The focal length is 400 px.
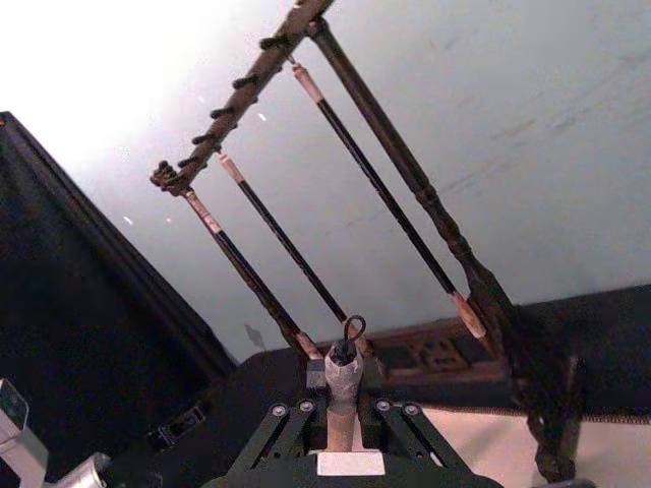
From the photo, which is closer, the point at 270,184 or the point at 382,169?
the point at 382,169

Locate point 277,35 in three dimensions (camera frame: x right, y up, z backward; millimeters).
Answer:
(-29, 132, -252)

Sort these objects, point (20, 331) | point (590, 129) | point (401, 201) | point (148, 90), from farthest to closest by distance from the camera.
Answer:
1. point (20, 331)
2. point (148, 90)
3. point (401, 201)
4. point (590, 129)

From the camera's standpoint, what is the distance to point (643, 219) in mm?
339

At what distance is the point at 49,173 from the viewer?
3.351 feet

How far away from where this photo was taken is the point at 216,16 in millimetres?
487

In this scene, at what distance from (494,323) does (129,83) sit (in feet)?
2.218

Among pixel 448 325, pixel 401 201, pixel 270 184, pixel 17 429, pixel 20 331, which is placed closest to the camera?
pixel 448 325

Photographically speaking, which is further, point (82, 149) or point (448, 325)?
point (82, 149)

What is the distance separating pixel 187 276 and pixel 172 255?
0.061m

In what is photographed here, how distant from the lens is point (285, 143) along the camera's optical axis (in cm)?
53.7

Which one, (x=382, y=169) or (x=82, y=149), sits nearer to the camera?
(x=382, y=169)

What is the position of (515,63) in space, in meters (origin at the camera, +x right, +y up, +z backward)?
(0.160, 0.151, -0.330)

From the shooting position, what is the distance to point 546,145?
1.154 feet

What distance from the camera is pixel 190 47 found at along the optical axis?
54.1 centimetres

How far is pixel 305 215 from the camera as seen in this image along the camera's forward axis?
0.595 meters

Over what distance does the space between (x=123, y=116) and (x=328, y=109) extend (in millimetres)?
629

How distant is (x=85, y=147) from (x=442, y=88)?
841 mm

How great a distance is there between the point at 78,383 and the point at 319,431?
990 mm

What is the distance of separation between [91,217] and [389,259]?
85.7 cm

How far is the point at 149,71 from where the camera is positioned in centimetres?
62.0

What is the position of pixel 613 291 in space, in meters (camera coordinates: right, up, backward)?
(0.280, -0.045, -0.382)

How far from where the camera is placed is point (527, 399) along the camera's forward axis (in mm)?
261
